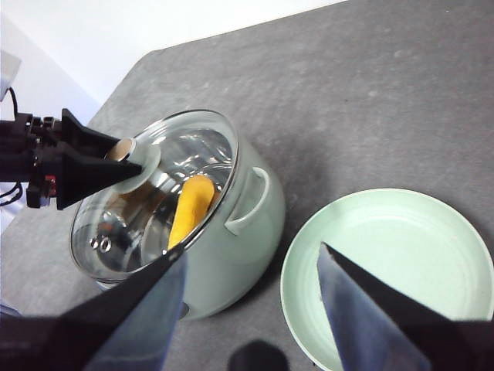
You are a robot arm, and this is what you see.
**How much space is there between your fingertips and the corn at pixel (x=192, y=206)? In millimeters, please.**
around 320 millimeters

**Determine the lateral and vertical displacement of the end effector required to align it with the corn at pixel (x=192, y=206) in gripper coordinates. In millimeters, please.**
left 77 millimeters and down 115 millimeters

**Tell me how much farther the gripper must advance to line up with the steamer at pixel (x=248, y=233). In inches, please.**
around 8.1 inches

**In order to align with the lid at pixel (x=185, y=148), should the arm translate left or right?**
left

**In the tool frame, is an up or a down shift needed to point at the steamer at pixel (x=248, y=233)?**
down

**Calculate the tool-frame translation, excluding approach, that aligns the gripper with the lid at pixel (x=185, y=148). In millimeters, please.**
left 98 millimeters and down 62 millimeters

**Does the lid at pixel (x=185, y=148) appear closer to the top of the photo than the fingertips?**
yes

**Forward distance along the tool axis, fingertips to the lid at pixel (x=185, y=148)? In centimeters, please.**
around 37.8 centimeters

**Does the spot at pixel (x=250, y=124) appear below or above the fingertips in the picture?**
above

